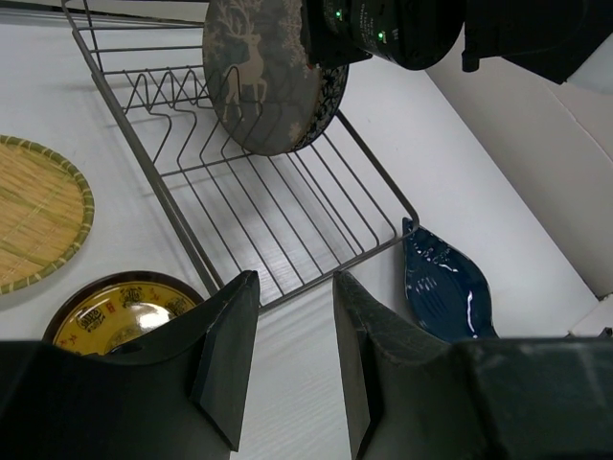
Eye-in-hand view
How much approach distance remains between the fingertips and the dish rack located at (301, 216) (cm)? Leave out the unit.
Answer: 26.1
